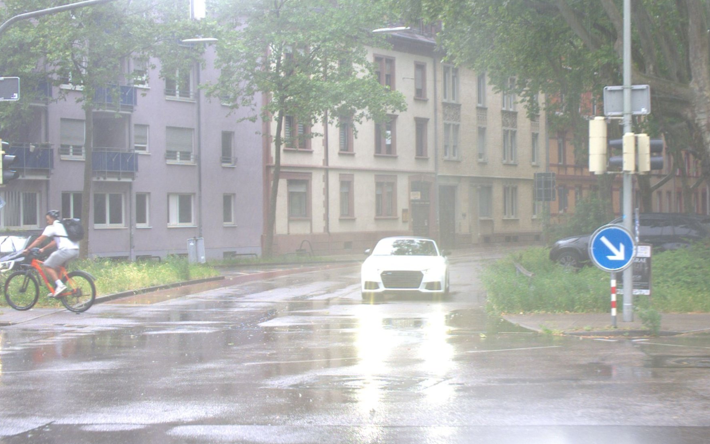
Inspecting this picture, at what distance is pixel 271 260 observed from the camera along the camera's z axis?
58.1 metres

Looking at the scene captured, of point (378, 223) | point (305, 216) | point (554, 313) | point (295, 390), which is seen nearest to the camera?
point (295, 390)

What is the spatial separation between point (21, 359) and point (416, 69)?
182 feet

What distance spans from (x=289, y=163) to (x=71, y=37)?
17271mm

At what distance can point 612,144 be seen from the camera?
70.7 feet

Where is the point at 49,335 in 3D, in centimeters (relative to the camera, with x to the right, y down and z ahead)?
(-488, 180, 2208)

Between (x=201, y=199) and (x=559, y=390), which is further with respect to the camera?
(x=201, y=199)

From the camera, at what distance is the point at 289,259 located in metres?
59.1

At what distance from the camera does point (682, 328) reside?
19.2 metres

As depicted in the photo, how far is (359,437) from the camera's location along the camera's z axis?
9399 millimetres

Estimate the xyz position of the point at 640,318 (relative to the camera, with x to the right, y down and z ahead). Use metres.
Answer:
(4.44, 1.49, 21.45)

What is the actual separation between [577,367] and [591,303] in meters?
4.74

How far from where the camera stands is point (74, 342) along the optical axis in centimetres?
2209

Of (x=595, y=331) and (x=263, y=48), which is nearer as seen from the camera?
(x=595, y=331)

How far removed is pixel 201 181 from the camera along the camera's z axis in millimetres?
60281

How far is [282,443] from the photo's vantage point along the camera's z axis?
9.09 m

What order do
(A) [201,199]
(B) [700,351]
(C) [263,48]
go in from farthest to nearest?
(A) [201,199]
(C) [263,48]
(B) [700,351]

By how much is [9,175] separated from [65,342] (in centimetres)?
403

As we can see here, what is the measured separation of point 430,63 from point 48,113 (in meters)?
29.4

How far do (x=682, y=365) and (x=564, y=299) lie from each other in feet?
16.9

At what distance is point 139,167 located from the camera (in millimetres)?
55985

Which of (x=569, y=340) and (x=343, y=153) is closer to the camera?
(x=569, y=340)

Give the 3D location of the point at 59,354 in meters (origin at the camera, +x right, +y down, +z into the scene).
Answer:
(-5.44, 2.41, 25.40)
